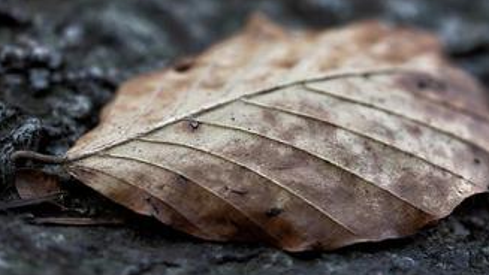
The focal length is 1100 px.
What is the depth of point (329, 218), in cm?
14.5
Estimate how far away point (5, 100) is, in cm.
16.2
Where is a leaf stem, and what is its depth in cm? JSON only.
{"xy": [38, 157], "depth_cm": 15.1}
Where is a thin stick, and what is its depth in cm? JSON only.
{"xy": [75, 221], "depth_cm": 14.7}
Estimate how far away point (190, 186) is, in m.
0.146
